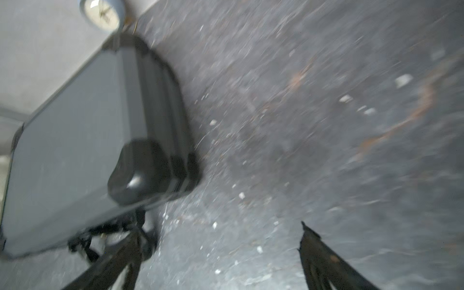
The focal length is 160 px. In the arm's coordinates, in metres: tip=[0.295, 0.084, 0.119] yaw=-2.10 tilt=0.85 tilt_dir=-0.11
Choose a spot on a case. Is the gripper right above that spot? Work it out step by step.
Case: at (75, 125)
Spot straight below the gripper: (263, 218)
Offset right in the image ≈ -0.216 m
Offset up in the image ≈ 0.104 m
Image right, in the arm's axes = (cos(yaw), sin(yaw)) = (cos(-2.10), sin(-2.10)) = (-0.505, -0.863)
Image up, in the arm's axes = (-sin(yaw), cos(yaw)) = (0.863, -0.505)
Move = offset right × image right + offset up × image up = -0.216 × (-0.505, -0.863) + 0.104 × (0.863, -0.505) = (0.199, 0.134) m
Target = tip + move = (0.295, 0.084) + (0.199, 0.134) = (0.494, 0.218) m
Distance to move = √(0.199² + 0.134²) = 0.240 m
Lined up (within 0.02 m)? 0.240 ≥ 0.02, so no
